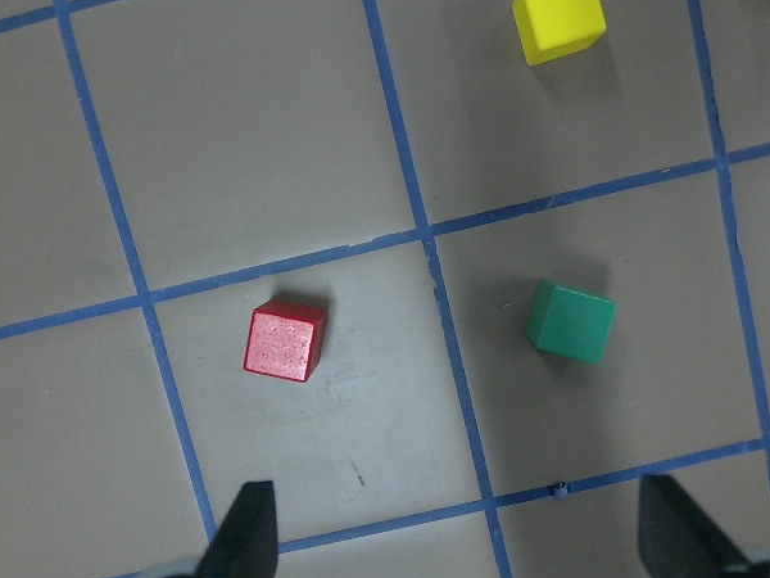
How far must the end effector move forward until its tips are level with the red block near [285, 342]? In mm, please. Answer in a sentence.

The forward distance from the fingertips along the approach axis to the red block near [285, 342] is 282mm.

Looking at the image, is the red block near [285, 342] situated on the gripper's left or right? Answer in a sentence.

To center on the red block near [285, 342], the arm must translate left.

